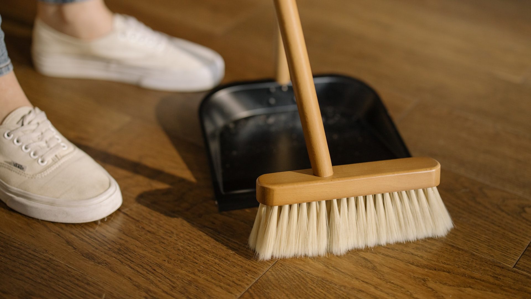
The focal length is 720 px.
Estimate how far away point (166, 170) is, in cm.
94.3
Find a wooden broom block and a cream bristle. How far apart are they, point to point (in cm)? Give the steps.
Wooden broom block: at (347, 181), depth ≈ 78.9 cm
Cream bristle: at (349, 223), depth ≈ 81.7 cm
Gap in the image plane ≈ 4.9 cm
Depth gap = 81.7 - 78.9 = 2.8 cm
Distance = sqrt(gap in the image plane^2 + depth gap^2) = sqrt(4.9^2 + 2.8^2) = 5.6 cm
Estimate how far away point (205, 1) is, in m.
1.325
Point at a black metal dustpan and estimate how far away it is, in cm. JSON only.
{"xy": [278, 135], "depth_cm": 100.9}
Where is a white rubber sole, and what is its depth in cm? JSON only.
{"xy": [121, 72], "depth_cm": 110.2}
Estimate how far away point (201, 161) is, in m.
0.964
